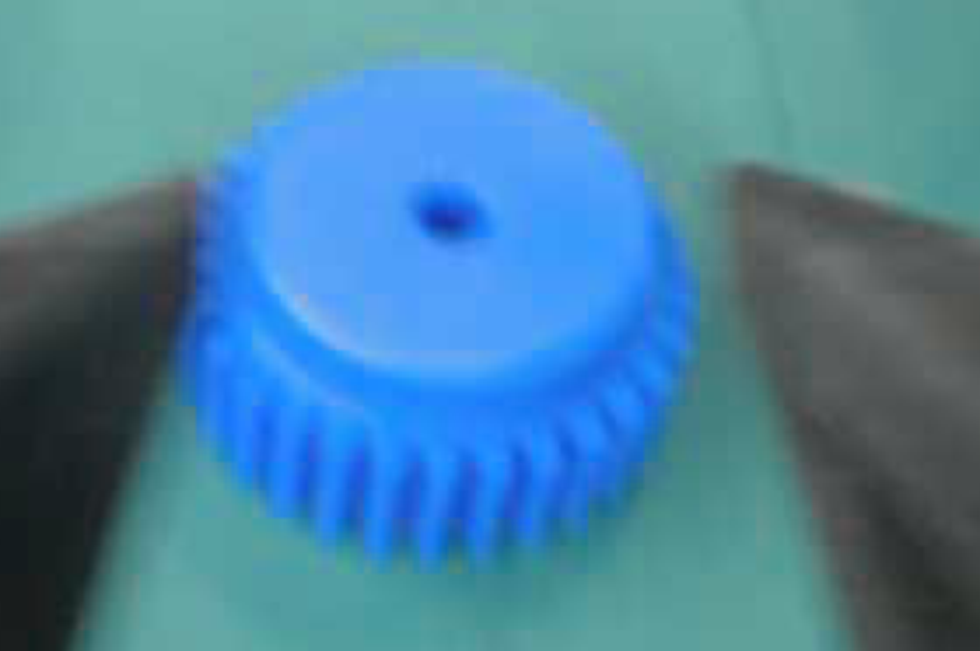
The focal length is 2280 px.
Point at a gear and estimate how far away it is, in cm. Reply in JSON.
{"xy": [439, 355], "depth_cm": 36.4}
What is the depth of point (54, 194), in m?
0.433
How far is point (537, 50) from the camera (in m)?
0.479
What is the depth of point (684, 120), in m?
0.470
